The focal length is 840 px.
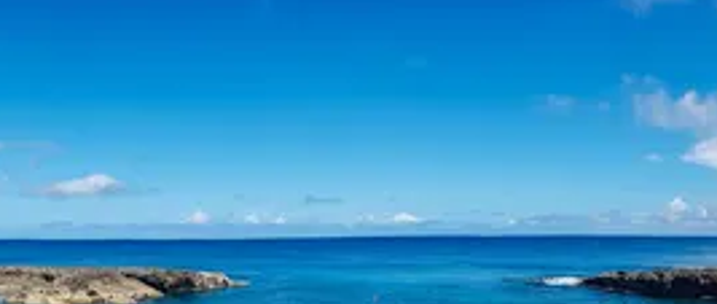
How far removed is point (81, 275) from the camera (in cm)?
7587

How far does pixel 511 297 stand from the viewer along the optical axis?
72.2m

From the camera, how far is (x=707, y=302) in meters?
66.1

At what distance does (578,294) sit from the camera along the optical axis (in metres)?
74.8

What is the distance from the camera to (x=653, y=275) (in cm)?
7763

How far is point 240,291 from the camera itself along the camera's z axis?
77269 mm
